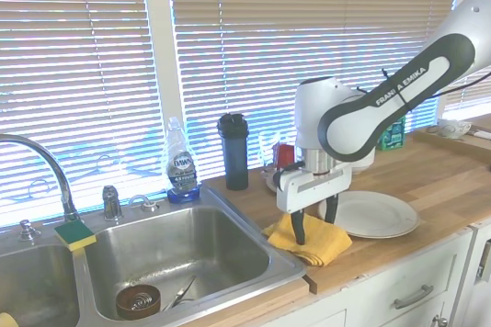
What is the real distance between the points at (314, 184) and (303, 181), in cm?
3.8
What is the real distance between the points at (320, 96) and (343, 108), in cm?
10.0
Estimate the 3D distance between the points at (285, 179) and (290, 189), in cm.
2.2
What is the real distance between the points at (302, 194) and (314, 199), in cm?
4.5
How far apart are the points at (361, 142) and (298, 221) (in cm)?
25.5
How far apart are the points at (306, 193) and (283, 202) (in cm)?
5.7
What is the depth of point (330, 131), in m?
0.605
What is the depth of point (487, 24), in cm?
51.6
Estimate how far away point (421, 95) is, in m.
0.548
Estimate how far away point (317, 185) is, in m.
0.773
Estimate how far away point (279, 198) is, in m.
0.746
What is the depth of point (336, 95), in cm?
68.4
